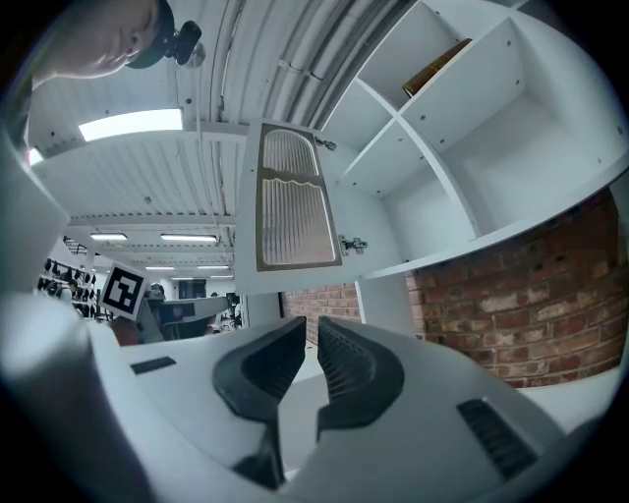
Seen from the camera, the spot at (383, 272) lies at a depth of 30 cm.
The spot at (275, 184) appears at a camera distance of 39 cm.
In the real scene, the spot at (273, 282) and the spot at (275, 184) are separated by 27 cm, point to point.
